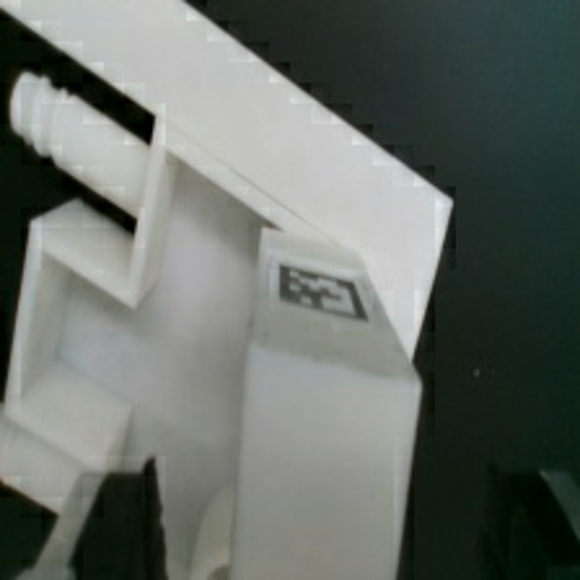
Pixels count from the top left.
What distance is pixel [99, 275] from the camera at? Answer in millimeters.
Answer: 131 mm
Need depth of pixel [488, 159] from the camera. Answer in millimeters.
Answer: 157 mm
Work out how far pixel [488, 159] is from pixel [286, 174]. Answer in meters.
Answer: 0.083 m
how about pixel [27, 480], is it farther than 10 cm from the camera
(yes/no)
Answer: yes
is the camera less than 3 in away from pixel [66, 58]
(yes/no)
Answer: no
